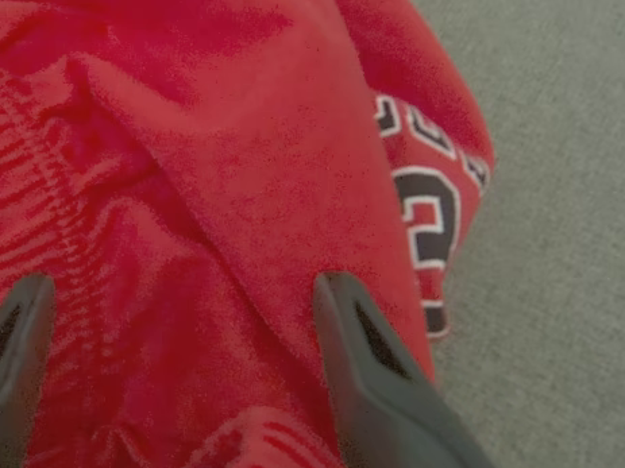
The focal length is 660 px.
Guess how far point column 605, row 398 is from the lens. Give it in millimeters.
approx. 154 millimeters
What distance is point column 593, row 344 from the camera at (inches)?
approx. 6.4 inches
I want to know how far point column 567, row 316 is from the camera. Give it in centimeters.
approx. 16.5 centimeters
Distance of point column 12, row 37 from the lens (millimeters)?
approx. 116 millimeters
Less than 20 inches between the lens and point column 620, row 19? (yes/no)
yes
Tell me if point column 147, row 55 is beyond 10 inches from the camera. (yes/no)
no
